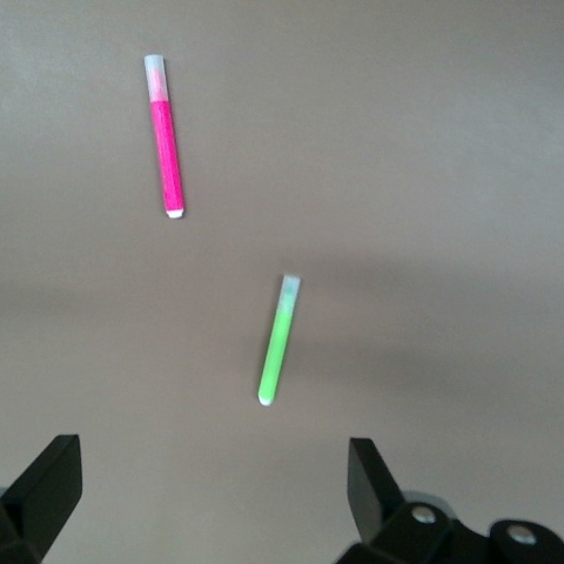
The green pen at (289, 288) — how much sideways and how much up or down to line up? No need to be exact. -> Slide 5 cm to the right and 3 cm up.
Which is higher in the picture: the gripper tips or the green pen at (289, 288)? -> The green pen at (289, 288) is higher in the picture.
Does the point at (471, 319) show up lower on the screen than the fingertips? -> No.
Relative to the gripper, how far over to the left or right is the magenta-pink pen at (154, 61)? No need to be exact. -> That's 6 cm to the left.
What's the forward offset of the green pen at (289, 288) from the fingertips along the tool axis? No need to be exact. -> Estimated 26 cm.
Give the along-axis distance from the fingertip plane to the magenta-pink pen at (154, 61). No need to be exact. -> That'd be 23 cm.
